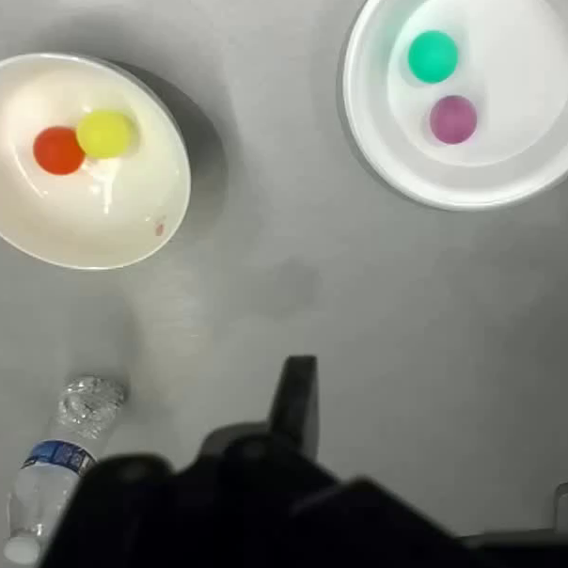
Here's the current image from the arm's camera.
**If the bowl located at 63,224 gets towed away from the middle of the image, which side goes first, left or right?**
left

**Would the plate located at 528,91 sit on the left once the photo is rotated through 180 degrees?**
yes

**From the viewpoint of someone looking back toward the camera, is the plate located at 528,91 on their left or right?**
left

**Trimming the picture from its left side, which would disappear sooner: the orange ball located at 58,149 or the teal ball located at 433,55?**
the orange ball

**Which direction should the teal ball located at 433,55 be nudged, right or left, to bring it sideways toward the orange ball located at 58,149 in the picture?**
left

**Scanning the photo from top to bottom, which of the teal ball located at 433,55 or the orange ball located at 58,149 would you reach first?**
the teal ball

